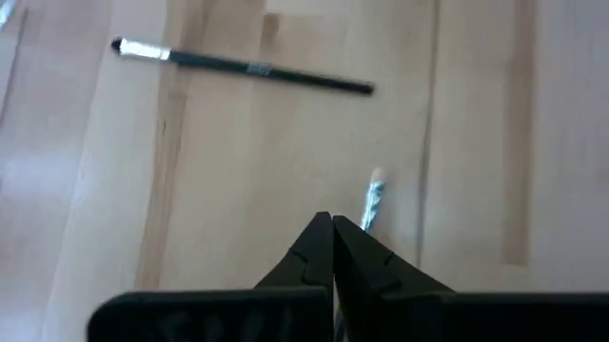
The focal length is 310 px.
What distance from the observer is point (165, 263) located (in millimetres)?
148

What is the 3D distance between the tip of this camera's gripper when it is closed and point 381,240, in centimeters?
3.7

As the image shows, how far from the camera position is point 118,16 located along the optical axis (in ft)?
0.561

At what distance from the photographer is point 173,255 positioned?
0.484 feet

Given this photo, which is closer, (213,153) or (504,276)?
(504,276)

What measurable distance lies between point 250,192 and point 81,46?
131 millimetres

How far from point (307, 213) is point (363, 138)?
0.143 feet

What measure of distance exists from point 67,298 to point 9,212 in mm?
58

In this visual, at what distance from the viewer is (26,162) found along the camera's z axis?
6.49 inches

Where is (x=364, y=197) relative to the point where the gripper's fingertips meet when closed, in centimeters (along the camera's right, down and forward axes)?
(1.6, -0.8, 3.1)

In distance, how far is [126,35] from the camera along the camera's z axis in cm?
16.9

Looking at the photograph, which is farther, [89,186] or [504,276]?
[89,186]

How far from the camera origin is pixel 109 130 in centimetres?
16.1

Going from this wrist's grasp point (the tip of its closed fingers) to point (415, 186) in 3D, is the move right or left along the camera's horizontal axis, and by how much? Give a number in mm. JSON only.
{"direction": "right", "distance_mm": 39}

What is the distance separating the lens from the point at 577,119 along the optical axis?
134 mm

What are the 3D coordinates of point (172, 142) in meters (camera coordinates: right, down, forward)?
(-0.068, -0.016, 0.156)

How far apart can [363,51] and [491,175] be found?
0.082 metres

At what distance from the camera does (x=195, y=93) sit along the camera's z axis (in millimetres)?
158

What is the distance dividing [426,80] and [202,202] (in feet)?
0.401

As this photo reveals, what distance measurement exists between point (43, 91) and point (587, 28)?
0.910 feet

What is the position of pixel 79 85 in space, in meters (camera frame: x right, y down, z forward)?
(-0.125, -0.048, 0.168)

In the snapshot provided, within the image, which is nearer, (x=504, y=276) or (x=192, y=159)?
(x=504, y=276)

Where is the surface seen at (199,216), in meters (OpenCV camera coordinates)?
(-0.052, 0.020, 0.149)

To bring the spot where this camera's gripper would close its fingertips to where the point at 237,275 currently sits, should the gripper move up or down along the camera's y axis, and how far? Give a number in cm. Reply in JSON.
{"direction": "down", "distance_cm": 2.8}

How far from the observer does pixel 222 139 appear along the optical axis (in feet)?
0.502
